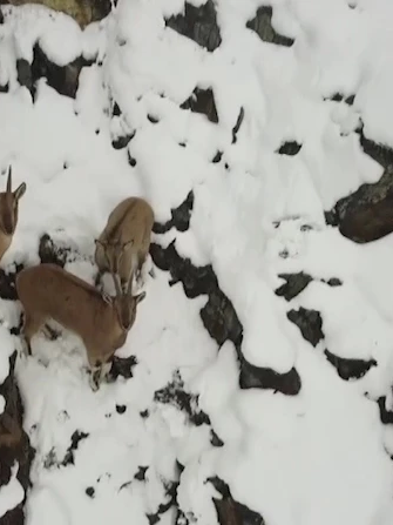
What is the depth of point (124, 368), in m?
7.129
